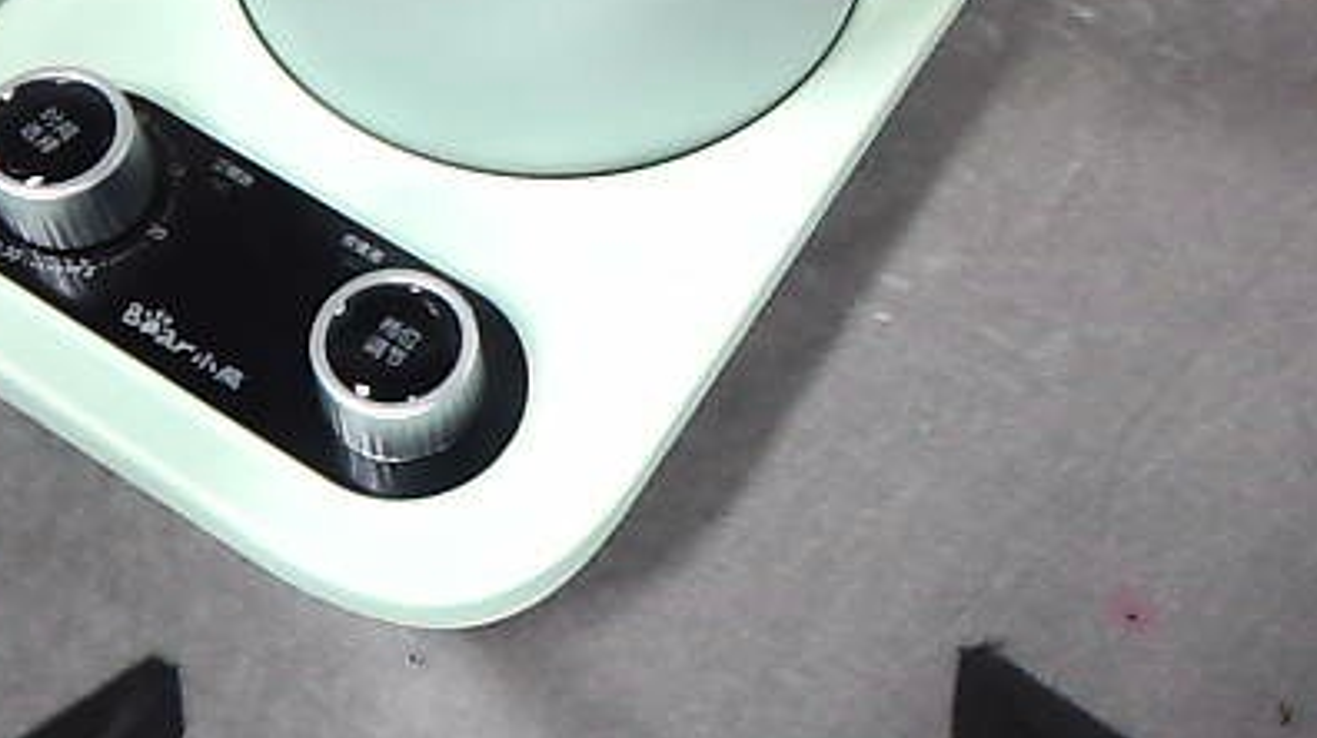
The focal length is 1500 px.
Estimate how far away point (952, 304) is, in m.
0.380
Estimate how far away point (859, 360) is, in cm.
37.2
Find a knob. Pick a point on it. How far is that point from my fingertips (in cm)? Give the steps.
Where the fingertips would meet: pixel (573, 704), depth: about 12.3 cm
Knob: pixel (64, 164), depth: about 30.1 cm
Forward = object depth - fingertip depth = 30.1 - 12.3 = 17.8 cm
Right of the fingertips: about -10.1 cm
Down from the fingertips: about -6.6 cm
Distance = sqrt(forward^2 + right^2 + down^2) = sqrt(17.8^2 + (-10.1)^2 + (-6.6)^2) = 21.5 cm
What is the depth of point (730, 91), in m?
0.320
